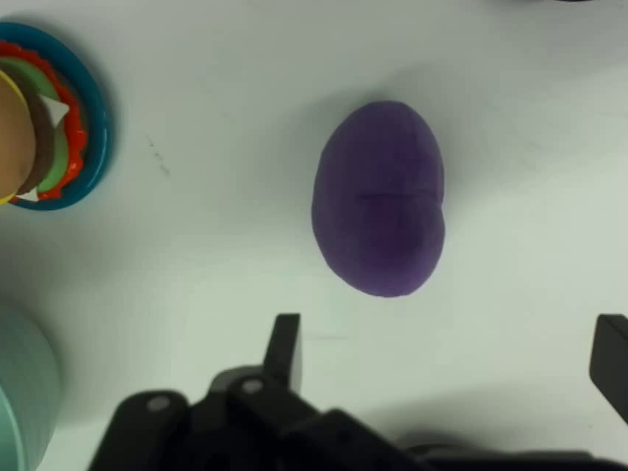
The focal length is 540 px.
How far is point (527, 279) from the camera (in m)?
0.29
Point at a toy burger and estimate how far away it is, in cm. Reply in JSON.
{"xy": [1, 120], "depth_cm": 23.9}
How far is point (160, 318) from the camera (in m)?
0.33
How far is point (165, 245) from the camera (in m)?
0.31
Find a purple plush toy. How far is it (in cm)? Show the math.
Location: (380, 177)
Endpoints: (378, 102), (378, 295)
Span in the image = 295 - 102 = 193 px
True span ≈ 8.5 cm
Depth = focal length · true span / span in the image = 540 · 8.5 / 193 = 23.8 cm
